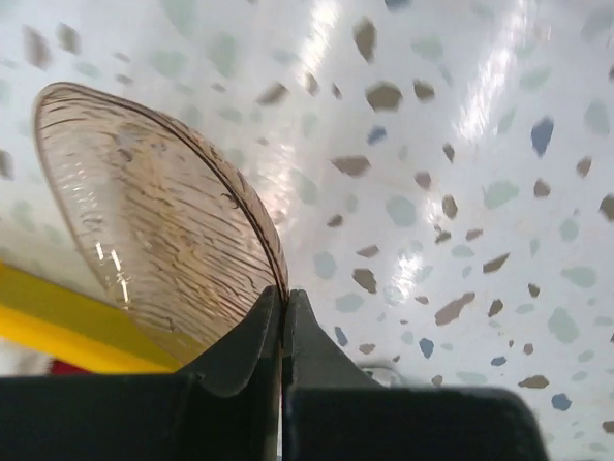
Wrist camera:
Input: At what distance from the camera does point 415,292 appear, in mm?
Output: Somewhere near 256 mm.
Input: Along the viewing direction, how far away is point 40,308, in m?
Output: Its depth is about 0.240 m.
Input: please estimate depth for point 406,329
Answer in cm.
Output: Estimated at 26.6 cm.
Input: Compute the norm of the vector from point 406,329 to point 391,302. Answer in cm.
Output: About 2.3 cm apart.
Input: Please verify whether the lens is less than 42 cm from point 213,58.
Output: yes
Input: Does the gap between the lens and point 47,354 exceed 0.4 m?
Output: no
